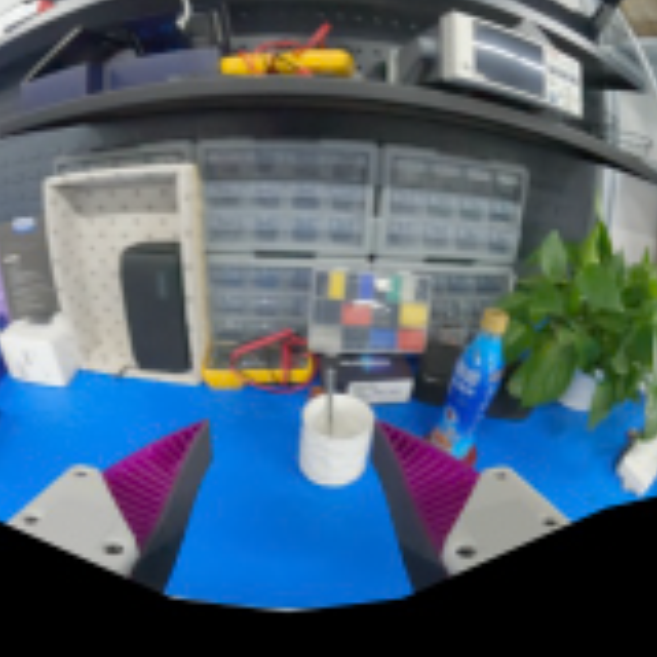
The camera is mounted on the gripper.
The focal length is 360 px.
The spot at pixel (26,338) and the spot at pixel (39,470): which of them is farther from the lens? spot at pixel (26,338)
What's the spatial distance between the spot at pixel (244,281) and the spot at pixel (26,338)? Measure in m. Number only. 0.356
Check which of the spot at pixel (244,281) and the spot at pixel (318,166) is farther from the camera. spot at pixel (244,281)
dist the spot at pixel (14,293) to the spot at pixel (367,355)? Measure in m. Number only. 0.576
